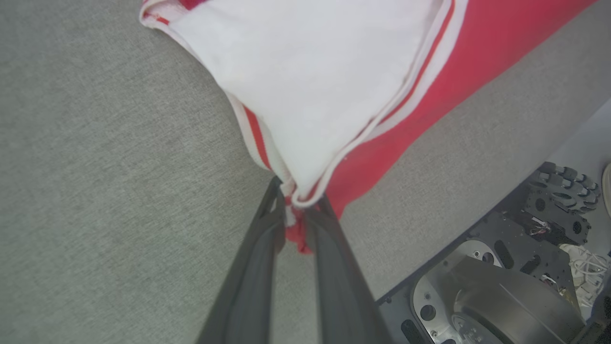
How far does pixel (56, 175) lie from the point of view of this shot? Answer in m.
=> 0.134 metres
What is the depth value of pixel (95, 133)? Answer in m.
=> 0.138 metres
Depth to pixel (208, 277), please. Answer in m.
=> 0.148 metres
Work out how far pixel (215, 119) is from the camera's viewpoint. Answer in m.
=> 0.149 metres
